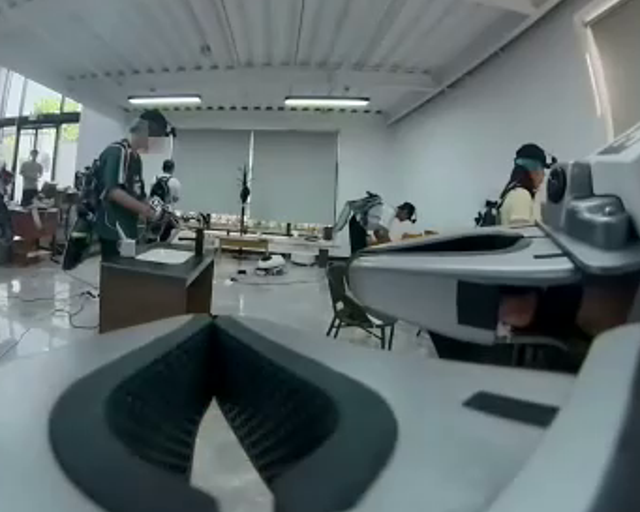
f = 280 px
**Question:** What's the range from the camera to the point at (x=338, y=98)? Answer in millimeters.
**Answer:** About 3658 mm

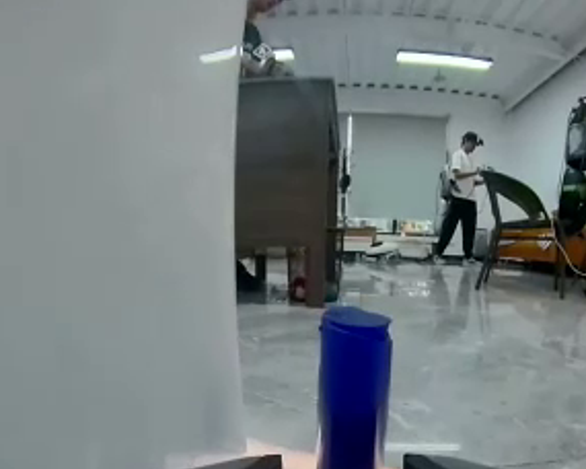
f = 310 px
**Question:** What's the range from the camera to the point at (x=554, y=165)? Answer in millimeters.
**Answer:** About 3371 mm

